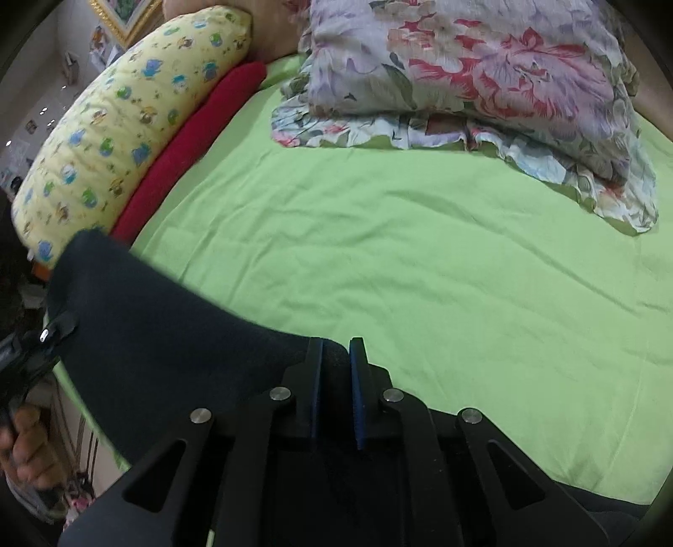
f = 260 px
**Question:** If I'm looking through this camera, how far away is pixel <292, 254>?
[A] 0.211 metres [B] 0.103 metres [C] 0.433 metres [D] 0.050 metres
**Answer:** [A] 0.211 metres

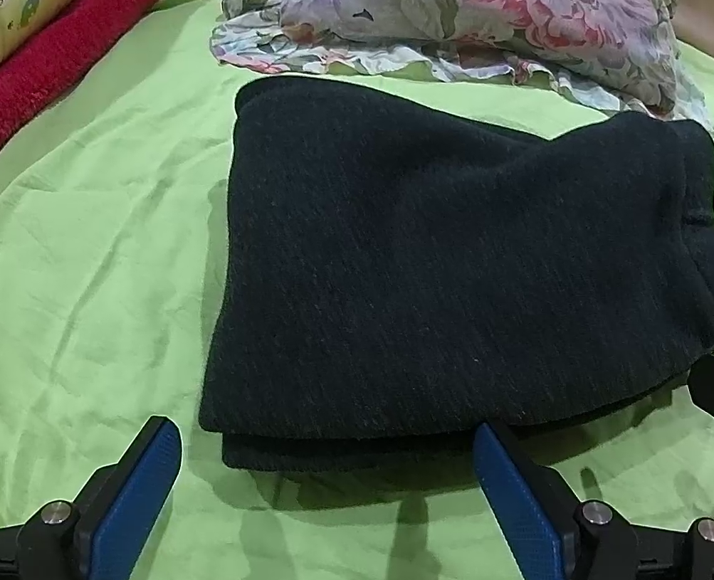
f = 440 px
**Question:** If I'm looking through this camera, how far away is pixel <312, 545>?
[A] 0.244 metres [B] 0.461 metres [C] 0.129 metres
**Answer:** [C] 0.129 metres

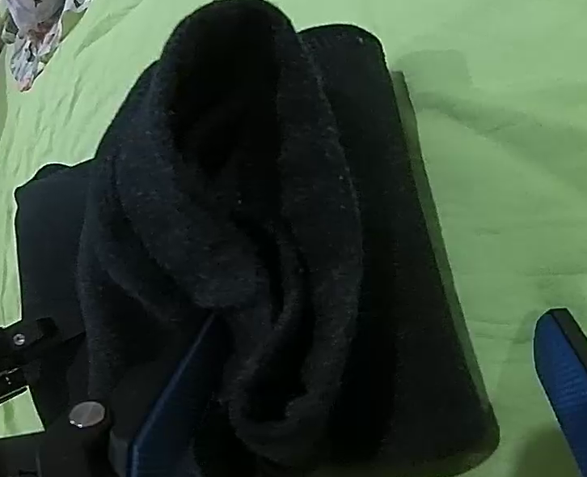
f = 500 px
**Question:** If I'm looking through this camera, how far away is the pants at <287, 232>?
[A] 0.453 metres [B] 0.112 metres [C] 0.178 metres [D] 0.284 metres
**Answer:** [B] 0.112 metres

